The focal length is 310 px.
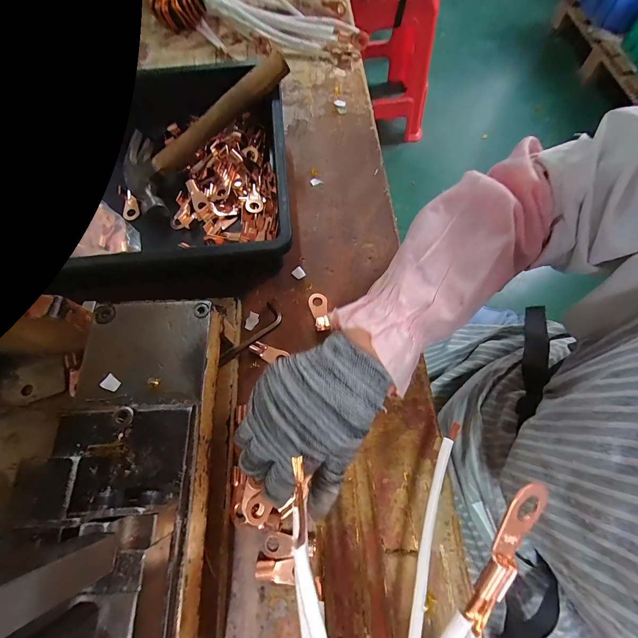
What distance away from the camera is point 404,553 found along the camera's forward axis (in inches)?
9.75

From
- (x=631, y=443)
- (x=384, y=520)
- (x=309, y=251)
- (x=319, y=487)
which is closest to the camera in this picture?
(x=631, y=443)

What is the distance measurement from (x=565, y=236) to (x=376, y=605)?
31.2cm

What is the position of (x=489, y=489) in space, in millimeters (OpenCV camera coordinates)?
(171, 171, 314)

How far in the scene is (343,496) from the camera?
26.3cm

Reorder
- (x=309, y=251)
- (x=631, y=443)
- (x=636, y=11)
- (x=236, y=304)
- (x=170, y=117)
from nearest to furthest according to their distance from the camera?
1. (x=631, y=443)
2. (x=236, y=304)
3. (x=309, y=251)
4. (x=170, y=117)
5. (x=636, y=11)

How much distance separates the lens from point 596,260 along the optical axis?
0.220 metres

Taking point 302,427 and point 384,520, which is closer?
point 302,427

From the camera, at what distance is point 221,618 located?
225 mm

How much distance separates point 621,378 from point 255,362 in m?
0.265

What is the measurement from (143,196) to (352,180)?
23.7cm

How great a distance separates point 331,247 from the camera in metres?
0.347

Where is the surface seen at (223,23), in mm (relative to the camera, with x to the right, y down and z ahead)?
(-146, -452, 481)

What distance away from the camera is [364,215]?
357mm

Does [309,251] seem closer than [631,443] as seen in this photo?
No

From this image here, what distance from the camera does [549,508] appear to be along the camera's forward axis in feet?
0.703

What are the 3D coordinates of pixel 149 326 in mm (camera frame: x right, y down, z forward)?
(-120, 5, 224)

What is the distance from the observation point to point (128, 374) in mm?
214

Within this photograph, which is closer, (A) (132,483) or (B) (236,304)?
(A) (132,483)

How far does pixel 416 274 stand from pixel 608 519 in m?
0.177

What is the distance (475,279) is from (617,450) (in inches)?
4.93

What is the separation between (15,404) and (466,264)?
0.391 metres

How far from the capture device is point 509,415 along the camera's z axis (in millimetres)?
328
